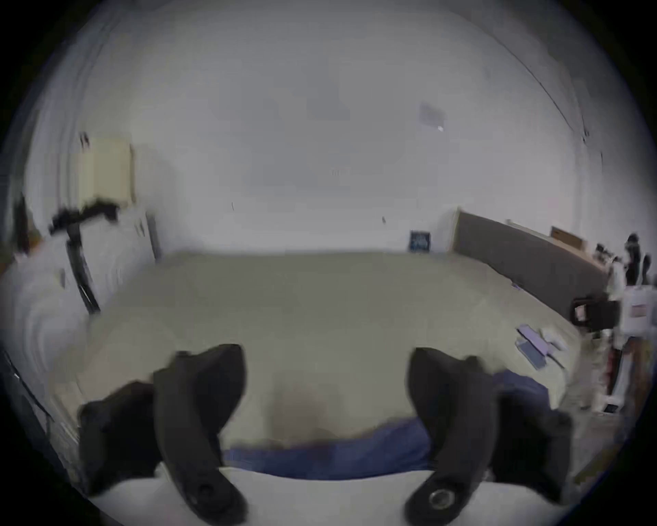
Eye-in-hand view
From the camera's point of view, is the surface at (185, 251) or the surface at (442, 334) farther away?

surface at (185, 251)

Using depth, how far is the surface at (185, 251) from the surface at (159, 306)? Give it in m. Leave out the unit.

0.680

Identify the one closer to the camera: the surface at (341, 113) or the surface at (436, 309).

surface at (436, 309)

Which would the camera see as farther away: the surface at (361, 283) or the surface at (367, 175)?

surface at (367, 175)

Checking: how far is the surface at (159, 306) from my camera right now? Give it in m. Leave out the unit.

0.523

